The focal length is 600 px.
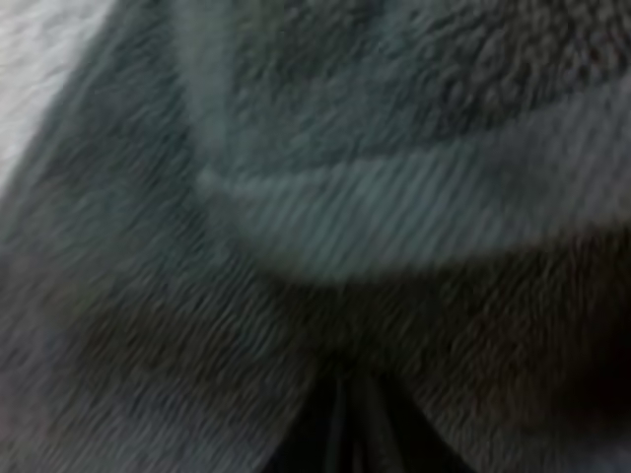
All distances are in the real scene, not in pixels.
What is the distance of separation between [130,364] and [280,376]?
30 millimetres

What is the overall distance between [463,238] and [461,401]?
3.3cm

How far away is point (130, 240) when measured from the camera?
11.3 centimetres

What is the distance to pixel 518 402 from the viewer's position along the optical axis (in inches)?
4.69

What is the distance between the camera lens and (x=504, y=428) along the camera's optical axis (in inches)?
4.73

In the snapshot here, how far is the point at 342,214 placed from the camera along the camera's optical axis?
0.11 m

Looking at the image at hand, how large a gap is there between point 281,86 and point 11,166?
0.05 metres

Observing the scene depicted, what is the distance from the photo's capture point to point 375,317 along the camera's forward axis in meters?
0.11

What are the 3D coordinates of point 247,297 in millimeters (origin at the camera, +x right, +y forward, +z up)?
(-14, 115, -10)

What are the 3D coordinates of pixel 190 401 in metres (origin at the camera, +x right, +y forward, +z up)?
(-0.027, 0.122, -0.031)

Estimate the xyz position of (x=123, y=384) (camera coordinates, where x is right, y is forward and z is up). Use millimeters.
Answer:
(-39, 120, -28)

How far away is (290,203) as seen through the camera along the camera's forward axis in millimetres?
109

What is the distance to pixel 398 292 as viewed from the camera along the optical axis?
0.11 metres

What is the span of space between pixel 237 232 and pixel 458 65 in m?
0.05

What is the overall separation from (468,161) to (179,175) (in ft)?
0.17

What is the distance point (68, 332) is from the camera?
116 mm

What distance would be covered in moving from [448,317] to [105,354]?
6.7 cm

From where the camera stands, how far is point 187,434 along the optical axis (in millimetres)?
123
